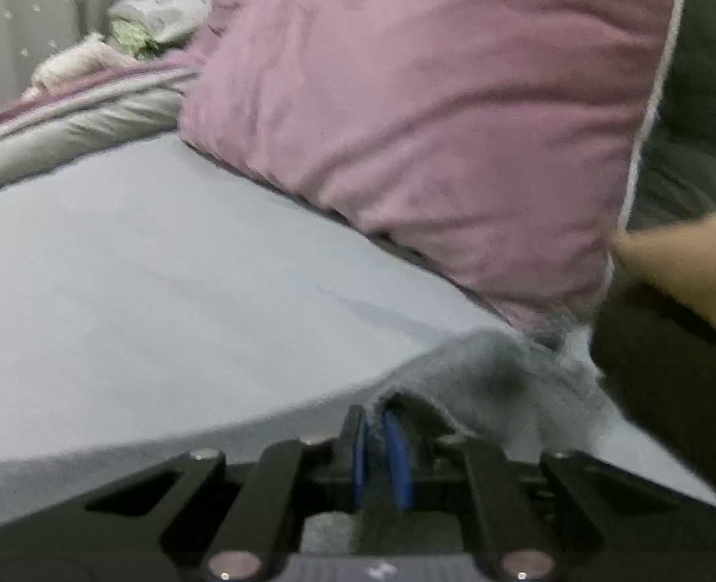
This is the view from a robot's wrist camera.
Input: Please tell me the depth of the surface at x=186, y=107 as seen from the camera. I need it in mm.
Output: I'd say 608 millimetres.
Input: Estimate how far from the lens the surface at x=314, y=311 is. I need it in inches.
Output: Looks like 11.0 inches.
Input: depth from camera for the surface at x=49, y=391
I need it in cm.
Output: Estimated at 23.3 centimetres.
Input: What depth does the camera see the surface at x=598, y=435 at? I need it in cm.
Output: Depth: 18.2 centimetres.
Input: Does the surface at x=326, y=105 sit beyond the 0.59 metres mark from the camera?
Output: no
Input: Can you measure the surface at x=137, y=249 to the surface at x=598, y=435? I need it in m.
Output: They're about 0.351 metres apart.
